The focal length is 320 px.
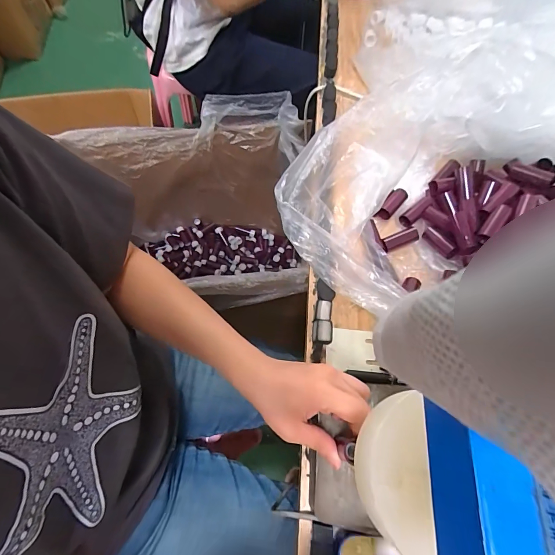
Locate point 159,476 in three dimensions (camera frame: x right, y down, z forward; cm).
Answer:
(-15.2, 25.6, 41.5)

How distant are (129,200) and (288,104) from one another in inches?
16.62

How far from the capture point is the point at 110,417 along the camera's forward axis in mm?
315

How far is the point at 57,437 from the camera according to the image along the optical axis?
26.0 centimetres

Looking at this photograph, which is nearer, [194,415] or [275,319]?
[194,415]

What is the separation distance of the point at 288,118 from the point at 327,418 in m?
0.575

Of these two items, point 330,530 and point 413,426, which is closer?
point 413,426

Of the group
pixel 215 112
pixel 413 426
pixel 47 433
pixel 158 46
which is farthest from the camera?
pixel 158 46

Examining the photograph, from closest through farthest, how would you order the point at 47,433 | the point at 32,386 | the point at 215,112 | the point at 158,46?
the point at 32,386, the point at 47,433, the point at 215,112, the point at 158,46

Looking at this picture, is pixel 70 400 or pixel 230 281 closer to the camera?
pixel 70 400

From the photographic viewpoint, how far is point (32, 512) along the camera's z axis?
0.764ft

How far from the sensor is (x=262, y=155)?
0.727 metres

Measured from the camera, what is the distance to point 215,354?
0.323 m

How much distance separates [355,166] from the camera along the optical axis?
15.02 inches

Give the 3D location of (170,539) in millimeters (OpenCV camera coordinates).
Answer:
(-135, 333, 411)

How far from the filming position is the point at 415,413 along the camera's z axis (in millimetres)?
191

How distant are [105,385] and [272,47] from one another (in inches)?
34.67

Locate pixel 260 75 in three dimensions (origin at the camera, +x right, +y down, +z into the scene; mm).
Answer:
(-44, -517, 829)

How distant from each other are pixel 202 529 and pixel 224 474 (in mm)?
73

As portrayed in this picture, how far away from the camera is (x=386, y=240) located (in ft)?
1.413

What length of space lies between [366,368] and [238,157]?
550 millimetres

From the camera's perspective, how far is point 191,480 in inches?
17.98

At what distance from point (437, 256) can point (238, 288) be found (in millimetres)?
293
